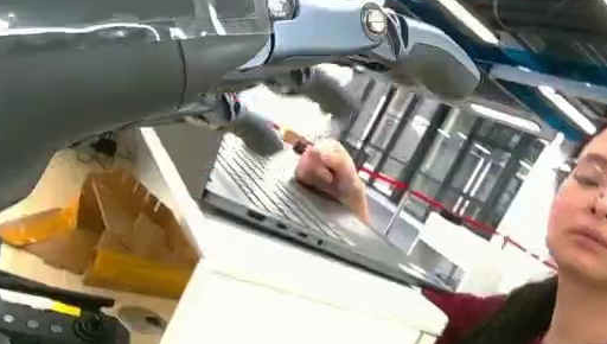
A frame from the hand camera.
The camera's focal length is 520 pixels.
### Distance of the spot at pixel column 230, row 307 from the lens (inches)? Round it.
13

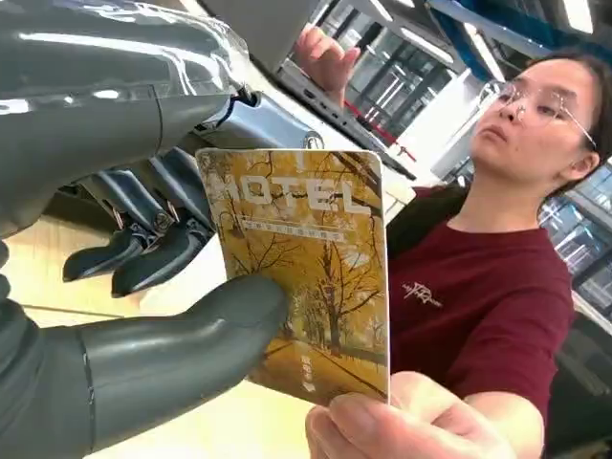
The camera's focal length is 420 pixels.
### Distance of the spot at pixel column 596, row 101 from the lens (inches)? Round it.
22

